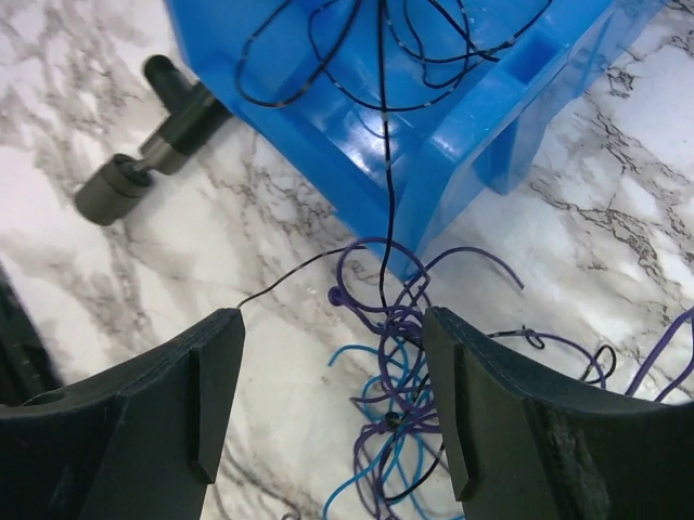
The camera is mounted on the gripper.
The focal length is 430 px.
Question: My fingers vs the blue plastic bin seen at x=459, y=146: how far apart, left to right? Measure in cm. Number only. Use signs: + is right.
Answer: 3.3

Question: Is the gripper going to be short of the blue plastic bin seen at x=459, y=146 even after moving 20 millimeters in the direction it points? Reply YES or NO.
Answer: NO

